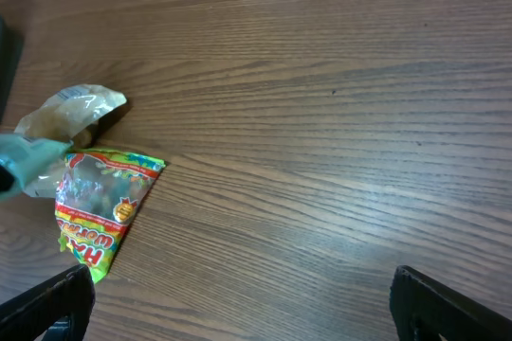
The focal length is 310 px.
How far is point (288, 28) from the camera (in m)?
0.343
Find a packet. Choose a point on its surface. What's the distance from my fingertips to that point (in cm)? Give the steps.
Where the fingertips would meet: at (239, 281), depth ~ 9.5 cm
Packet: at (111, 176), depth ~ 36.2 cm
Ahead = object depth - fingertip depth = 36.2 - 9.5 = 26.7 cm
Right of the fingertips ~ -15.1 cm
Down from the fingertips ~ -2.6 cm
Straight-line distance = sqrt(ahead**2 + right**2 + down**2) = sqrt(26.7**2 + (-15.1)**2 + (-2.6)**2) = 30.8 cm
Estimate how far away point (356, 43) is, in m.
0.308
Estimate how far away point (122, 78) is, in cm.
43.9
